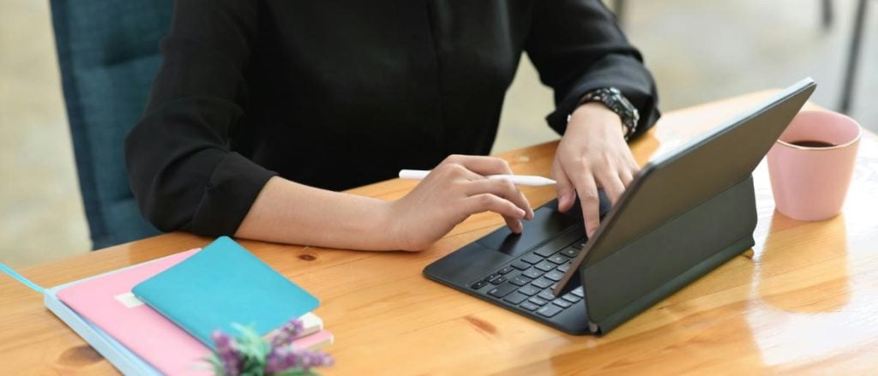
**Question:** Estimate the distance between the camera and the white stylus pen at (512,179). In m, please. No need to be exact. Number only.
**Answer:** 1.7

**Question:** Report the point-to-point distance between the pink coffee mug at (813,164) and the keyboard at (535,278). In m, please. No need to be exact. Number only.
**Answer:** 0.3

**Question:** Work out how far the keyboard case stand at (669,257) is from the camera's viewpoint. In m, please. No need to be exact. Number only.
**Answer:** 1.6

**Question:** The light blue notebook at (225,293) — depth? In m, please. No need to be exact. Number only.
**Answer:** 1.5

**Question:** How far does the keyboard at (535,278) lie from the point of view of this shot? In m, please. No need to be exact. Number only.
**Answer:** 1.6

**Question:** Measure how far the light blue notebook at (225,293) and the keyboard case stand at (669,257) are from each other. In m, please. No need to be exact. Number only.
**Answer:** 0.4

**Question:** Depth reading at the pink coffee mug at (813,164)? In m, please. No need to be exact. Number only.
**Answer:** 1.7

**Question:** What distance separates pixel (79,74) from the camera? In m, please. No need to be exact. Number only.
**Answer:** 1.9

